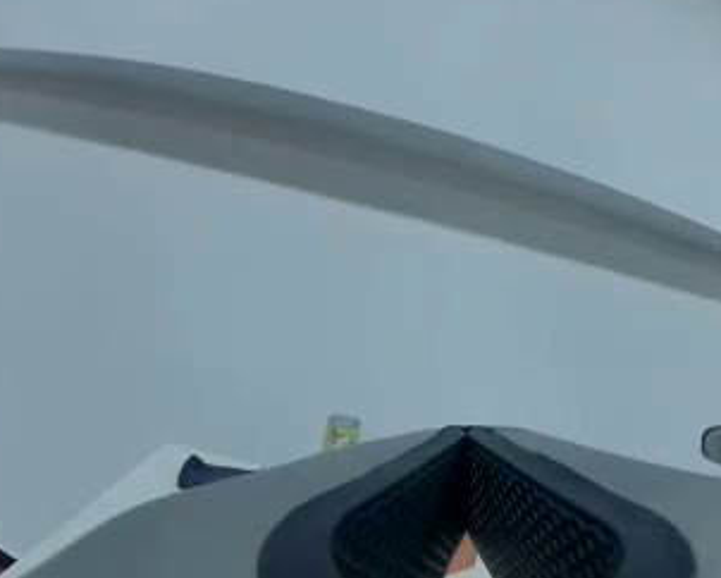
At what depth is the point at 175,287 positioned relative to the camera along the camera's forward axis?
847 mm

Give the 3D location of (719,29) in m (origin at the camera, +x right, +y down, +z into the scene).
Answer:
(1.220, -0.934, 0.664)

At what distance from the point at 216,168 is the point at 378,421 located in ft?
2.316

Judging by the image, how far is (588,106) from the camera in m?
0.670

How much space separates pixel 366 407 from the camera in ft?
2.754

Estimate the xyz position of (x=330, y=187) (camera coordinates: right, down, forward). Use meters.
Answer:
(-0.075, -0.237, 0.844)

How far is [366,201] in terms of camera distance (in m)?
0.842

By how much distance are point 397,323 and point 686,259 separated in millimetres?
933

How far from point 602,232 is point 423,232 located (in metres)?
0.513

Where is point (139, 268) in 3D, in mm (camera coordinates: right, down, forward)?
(-530, -39, 849)

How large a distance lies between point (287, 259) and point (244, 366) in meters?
0.262

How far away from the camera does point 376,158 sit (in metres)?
0.841

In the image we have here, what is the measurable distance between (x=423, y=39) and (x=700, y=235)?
94.2 centimetres

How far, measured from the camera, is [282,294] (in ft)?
2.766

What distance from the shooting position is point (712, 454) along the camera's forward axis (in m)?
0.153

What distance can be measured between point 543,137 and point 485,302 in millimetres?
414

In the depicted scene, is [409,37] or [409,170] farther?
[409,170]

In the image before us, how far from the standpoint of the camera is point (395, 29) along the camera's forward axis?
0.679 metres

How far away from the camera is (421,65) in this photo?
0.677 meters

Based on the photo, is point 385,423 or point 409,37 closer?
point 409,37

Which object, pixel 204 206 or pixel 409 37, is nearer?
pixel 409 37
